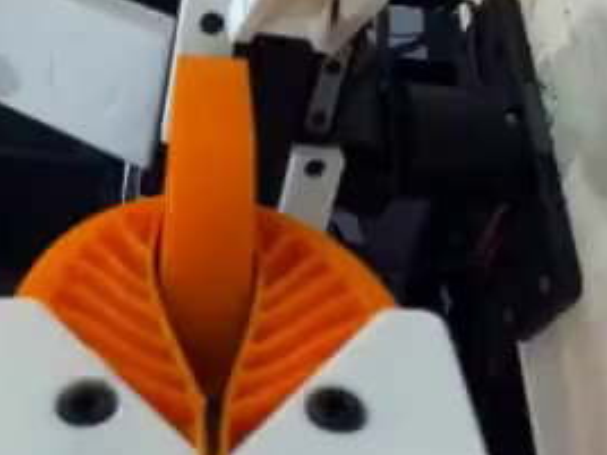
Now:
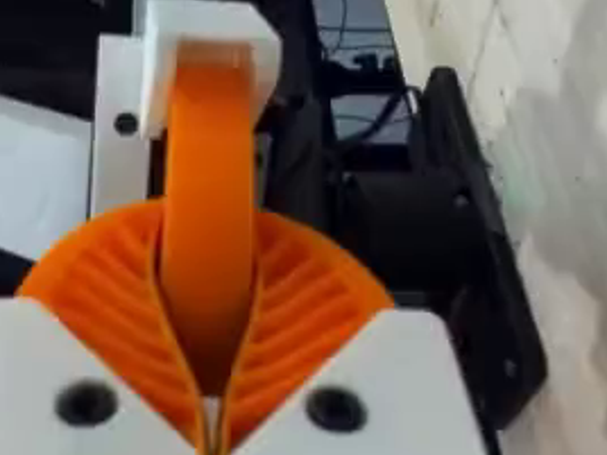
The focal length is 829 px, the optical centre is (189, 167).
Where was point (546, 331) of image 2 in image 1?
[586, 254]
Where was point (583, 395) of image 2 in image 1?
out of view
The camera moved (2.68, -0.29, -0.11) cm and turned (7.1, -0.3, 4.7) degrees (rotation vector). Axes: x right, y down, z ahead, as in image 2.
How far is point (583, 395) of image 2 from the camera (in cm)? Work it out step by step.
Match in image 1: out of view, so can't triangulate
Depth by eye: about 33.9 cm
